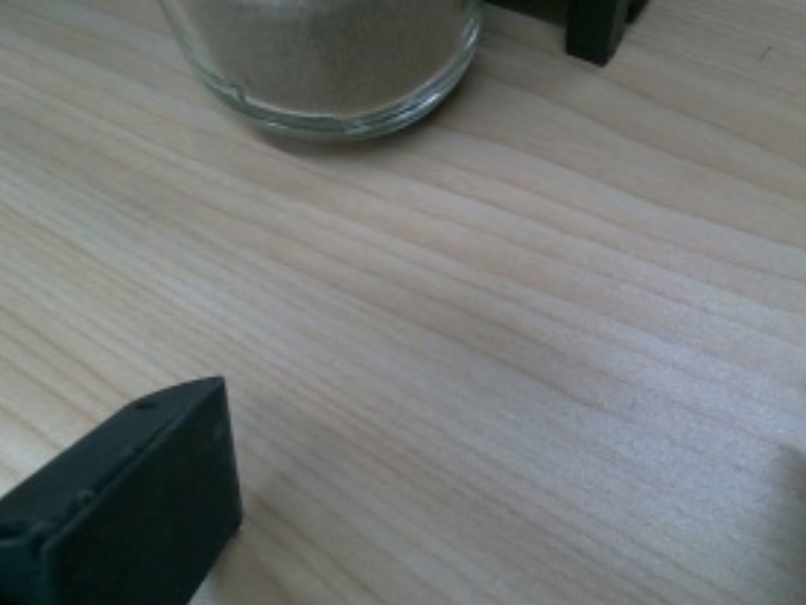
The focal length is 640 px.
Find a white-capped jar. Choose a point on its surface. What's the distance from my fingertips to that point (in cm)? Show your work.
Where the fingertips would meet: pixel (531, 387), depth: about 11.2 cm
White-capped jar: pixel (334, 68), depth: about 10.7 cm
Forward = object depth - fingertip depth = 10.7 - 11.2 = -0.5 cm
Right of the fingertips: about -3.4 cm
Down from the fingertips: about -5.4 cm
Total distance = sqrt(forward^2 + right^2 + down^2) = sqrt((-0.5)^2 + (-3.4)^2 + (-5.4)^2) = 6.4 cm
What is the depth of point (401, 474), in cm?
9.9
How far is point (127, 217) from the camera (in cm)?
12.2
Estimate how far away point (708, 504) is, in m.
0.096
